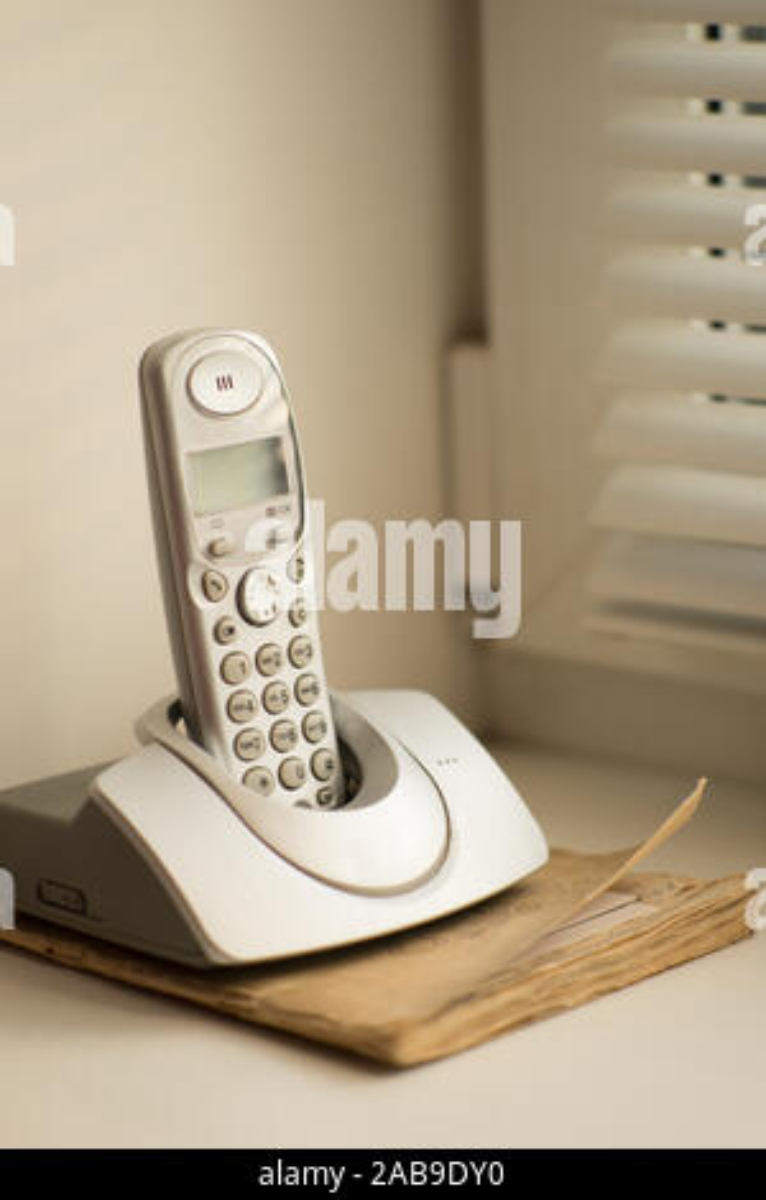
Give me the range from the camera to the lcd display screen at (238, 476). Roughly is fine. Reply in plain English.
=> About 848 mm from the camera.
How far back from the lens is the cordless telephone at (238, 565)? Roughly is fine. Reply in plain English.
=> About 845 mm.
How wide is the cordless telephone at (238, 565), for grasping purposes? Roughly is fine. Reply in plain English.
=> Somewhere near 43 mm.
